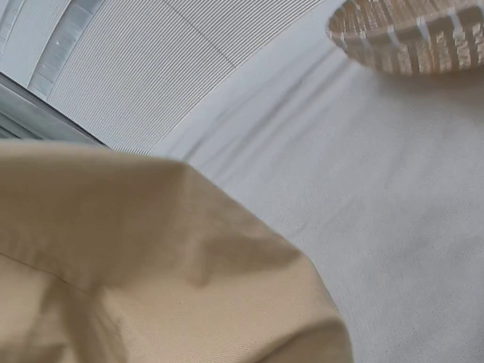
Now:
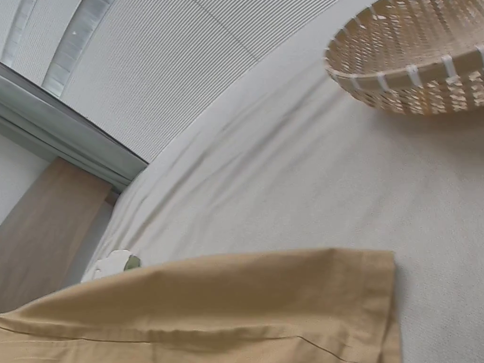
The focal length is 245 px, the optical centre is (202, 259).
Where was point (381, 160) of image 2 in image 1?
[395, 117]
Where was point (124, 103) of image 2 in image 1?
[111, 104]
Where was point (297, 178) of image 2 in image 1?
[308, 145]
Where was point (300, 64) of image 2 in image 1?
[293, 54]
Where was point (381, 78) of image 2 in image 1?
[392, 33]
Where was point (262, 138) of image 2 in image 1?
[262, 118]
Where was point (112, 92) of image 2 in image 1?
[98, 93]
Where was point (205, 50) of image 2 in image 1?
[192, 49]
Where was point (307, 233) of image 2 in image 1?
[330, 190]
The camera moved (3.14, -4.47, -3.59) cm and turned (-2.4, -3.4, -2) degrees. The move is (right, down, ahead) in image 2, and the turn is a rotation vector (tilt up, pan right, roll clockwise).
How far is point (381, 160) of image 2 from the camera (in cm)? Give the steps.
Same point in image 1: (395, 117)
Lens distortion: too large to triangulate
Depth by eye ≈ 20.9 cm
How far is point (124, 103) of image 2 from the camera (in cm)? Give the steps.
Same point in image 1: (111, 104)
Lens distortion: too large to triangulate
Depth by eye ≈ 112.9 cm
